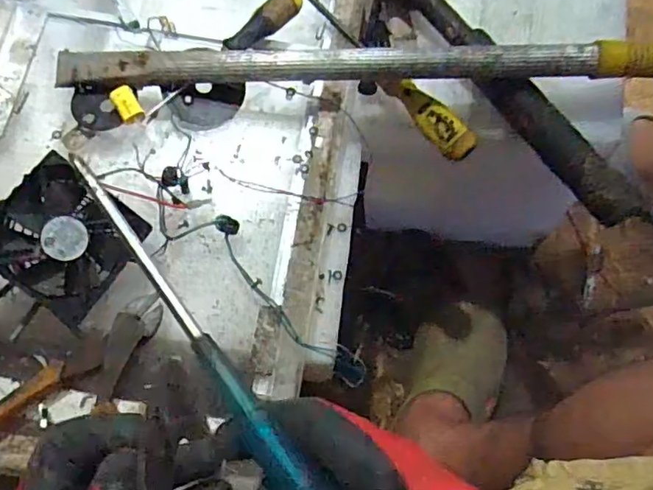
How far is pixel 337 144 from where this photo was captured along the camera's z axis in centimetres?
48.5

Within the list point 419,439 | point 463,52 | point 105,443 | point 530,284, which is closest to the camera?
point 105,443

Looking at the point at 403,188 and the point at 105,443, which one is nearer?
the point at 105,443

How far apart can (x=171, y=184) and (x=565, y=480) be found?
0.35 meters

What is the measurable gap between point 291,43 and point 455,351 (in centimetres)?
38.6

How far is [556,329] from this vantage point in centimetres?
74.8

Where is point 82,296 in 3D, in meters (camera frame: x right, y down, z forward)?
(-0.182, 0.038, 0.403)

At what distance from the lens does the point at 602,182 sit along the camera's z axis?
1.476 feet

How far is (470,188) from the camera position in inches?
28.51

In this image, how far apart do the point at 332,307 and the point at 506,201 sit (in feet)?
1.16

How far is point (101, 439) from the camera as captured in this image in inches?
10.44

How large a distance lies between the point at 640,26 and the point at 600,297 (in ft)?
1.54

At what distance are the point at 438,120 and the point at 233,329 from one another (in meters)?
0.24

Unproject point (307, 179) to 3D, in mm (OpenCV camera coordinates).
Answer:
(-17, -55, 472)

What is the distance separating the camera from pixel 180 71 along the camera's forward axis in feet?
1.49

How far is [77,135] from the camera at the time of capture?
46.6cm

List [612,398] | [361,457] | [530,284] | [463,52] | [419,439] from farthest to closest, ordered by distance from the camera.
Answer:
[530,284]
[419,439]
[463,52]
[612,398]
[361,457]

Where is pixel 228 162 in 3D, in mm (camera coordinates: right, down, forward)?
(-83, -70, 470)

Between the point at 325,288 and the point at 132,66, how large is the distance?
0.24 meters

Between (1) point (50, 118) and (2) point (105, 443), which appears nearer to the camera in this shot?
(2) point (105, 443)

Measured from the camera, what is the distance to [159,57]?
46.2 cm

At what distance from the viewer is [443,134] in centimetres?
47.8

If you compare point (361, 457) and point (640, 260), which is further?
point (640, 260)
